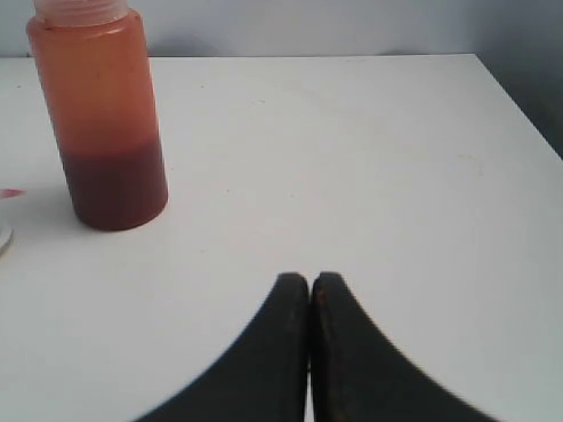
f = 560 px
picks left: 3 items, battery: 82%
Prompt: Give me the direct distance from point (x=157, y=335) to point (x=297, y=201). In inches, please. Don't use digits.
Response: Six inches.

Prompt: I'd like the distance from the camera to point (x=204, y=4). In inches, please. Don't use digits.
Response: Twenty-six inches.

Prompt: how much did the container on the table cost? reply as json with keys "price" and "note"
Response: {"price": null, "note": "can't tell the price from a photo"}

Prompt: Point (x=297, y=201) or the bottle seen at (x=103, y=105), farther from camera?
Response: Point (x=297, y=201).

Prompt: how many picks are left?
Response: 3 items left

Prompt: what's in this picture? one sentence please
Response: a translucent reddish container with a darker lower part stands on a mostly bare white surface, with the dark tips of a gripper poking in at the bottom and a bit of something pale and pink at the left edge.

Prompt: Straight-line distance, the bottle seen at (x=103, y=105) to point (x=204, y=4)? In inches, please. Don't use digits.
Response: Fourteen inches.

